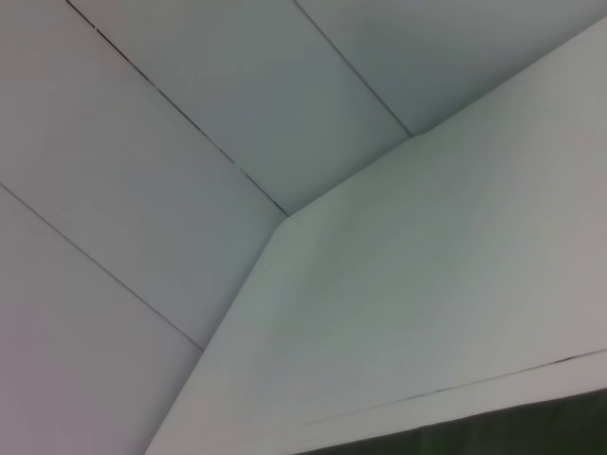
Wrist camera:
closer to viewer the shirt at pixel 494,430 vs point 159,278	the shirt at pixel 494,430
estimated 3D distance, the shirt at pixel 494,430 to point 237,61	84.2 cm
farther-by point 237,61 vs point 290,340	27.5 cm
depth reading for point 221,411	80.2 cm
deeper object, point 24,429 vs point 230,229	point 230,229
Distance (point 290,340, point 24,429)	41.9 cm
